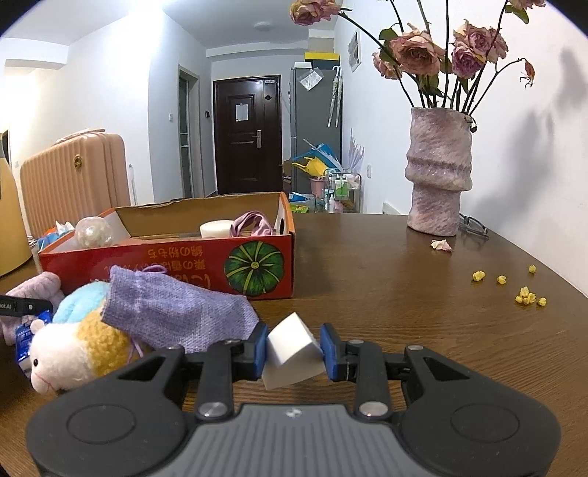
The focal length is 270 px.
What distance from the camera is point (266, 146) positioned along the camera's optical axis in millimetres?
4286

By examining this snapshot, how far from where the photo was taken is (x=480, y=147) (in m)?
0.533

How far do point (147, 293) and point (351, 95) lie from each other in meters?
2.491

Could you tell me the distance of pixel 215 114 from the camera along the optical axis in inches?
158.33

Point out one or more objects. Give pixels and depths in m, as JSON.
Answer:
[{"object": "white sponge block", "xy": [290, 350], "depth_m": 0.114}, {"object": "plush toy", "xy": [77, 345], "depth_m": 0.136}]

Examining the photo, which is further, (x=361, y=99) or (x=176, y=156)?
(x=176, y=156)

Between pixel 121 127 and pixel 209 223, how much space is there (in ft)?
9.085

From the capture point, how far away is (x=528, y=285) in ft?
0.943

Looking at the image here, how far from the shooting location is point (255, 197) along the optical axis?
44.9 cm

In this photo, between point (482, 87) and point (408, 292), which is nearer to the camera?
point (408, 292)

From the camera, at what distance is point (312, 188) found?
2.735 meters

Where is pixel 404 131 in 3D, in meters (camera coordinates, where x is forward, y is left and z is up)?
(1.076, -0.503, 0.609)

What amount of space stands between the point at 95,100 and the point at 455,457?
346.7 centimetres

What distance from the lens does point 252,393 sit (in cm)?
17.2

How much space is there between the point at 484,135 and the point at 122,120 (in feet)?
9.901

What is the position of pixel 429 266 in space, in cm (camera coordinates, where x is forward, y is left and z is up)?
(34.7, -18.6, -0.3)

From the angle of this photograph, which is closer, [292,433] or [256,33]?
[292,433]

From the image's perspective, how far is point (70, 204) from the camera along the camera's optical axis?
44.2 centimetres
